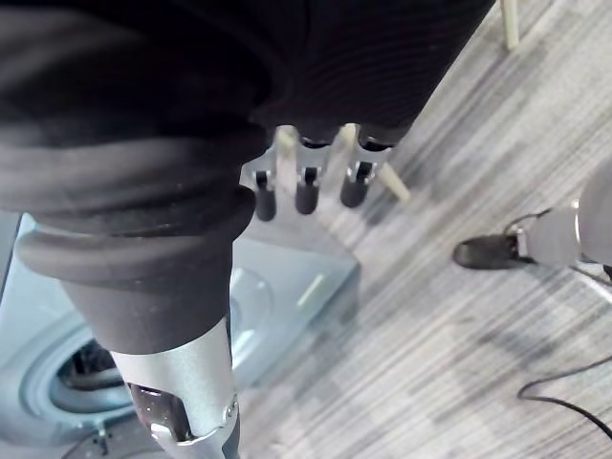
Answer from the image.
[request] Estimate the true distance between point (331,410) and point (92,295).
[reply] 86.9 centimeters.
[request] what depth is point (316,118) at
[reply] 7.5 centimeters.
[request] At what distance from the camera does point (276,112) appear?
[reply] 6.8 centimeters.
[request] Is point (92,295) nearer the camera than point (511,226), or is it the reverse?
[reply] Point (92,295).
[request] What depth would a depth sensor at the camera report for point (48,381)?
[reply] 34.0 centimeters.
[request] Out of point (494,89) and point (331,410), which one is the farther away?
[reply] Point (331,410).
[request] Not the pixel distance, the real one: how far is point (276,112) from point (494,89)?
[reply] 73.3 centimeters.
